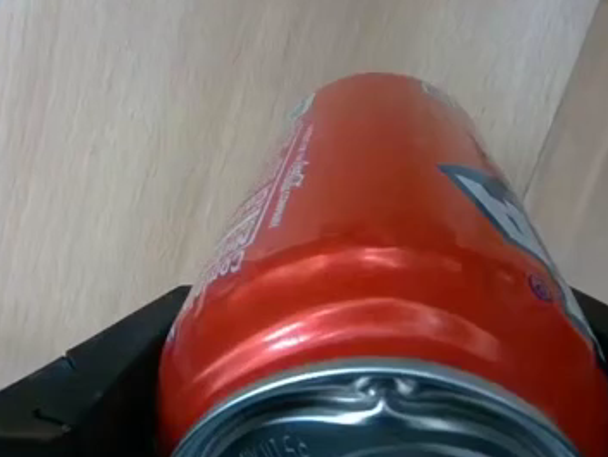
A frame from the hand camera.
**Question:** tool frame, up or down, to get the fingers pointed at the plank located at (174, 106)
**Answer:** up

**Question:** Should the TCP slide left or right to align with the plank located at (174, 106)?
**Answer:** left

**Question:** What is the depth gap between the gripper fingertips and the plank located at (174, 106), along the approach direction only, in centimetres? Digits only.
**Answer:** 9.6

